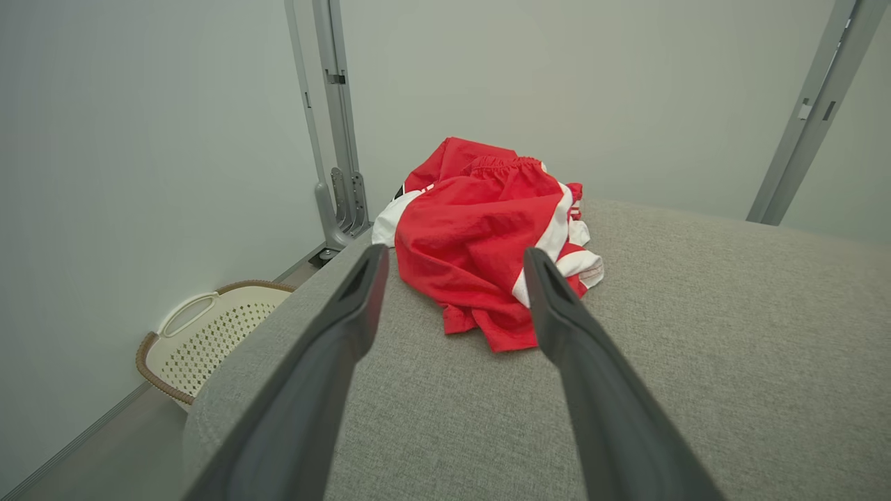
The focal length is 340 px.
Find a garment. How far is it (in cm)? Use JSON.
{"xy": [480, 229], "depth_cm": 26.3}
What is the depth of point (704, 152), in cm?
62.7
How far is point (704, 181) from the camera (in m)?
0.65
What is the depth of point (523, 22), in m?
0.58
